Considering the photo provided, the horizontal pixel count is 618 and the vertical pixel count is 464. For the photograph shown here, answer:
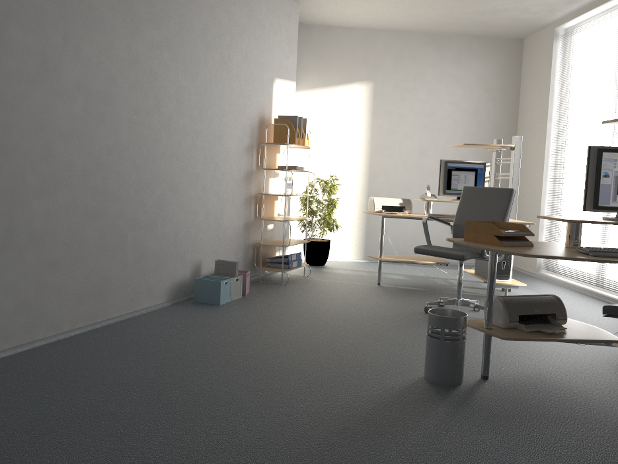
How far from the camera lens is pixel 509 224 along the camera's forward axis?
133 inches

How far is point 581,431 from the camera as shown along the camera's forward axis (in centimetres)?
259

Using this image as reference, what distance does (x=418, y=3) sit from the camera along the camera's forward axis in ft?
20.8

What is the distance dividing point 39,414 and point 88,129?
1879 millimetres

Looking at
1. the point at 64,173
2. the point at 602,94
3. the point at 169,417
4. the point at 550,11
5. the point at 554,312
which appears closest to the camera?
the point at 169,417

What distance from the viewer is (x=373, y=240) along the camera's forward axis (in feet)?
25.3

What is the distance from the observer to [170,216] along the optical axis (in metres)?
4.60

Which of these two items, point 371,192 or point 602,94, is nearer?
point 602,94

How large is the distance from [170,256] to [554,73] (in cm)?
502

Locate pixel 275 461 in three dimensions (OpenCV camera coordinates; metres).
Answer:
(-0.12, 0.85, 2.18)

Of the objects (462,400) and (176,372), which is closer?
(462,400)

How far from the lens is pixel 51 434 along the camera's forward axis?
2309 mm

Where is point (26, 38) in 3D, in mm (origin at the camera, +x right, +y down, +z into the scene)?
(-1559, -1064, 3204)

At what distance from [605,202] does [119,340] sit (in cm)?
300

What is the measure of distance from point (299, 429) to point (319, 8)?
5408mm

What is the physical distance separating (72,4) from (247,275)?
2601 millimetres

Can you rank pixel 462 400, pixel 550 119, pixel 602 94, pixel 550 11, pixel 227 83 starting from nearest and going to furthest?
1. pixel 462 400
2. pixel 227 83
3. pixel 602 94
4. pixel 550 11
5. pixel 550 119

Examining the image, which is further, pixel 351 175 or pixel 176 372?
pixel 351 175

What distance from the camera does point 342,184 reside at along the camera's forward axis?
299 inches

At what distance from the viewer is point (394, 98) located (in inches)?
298

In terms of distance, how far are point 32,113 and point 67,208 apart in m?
0.61

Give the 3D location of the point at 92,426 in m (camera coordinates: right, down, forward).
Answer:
(-0.88, 0.79, 2.40)

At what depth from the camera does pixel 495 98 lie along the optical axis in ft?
25.2
